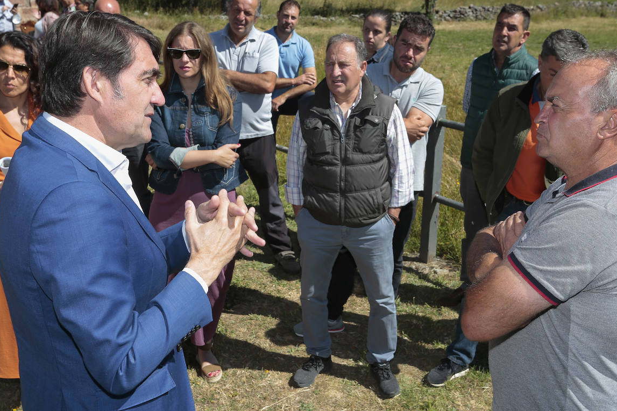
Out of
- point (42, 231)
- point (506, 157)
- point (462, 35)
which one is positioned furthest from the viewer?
point (462, 35)

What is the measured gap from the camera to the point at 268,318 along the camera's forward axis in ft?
16.1

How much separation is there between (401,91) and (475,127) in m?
0.69

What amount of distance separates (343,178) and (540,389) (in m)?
1.93

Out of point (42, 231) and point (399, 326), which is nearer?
point (42, 231)

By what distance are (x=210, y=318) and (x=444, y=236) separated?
4.43 m

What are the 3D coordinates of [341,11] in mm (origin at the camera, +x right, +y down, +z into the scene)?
(1873, -11093, 32636)

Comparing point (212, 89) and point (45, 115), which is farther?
point (212, 89)

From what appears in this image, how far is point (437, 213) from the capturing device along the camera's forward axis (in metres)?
5.70

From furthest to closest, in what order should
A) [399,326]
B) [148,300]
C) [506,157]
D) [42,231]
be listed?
[399,326] > [506,157] > [148,300] > [42,231]

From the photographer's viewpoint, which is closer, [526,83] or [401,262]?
[526,83]

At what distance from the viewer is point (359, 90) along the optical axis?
3742mm

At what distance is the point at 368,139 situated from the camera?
3587 millimetres

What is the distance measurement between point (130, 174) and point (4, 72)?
6.70 ft

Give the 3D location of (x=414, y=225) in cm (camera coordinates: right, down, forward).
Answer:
(114, 22, 617)

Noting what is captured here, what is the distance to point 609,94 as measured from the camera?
1.80 metres

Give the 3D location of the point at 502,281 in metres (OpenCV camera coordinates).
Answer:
(0.62, 0.24, 1.80)

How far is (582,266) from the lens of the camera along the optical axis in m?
1.68

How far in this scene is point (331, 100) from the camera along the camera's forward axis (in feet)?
12.2

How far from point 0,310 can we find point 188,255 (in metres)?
2.23

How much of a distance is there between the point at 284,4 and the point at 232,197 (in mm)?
3308

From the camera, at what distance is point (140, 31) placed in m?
1.88

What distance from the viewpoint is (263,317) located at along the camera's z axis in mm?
4911
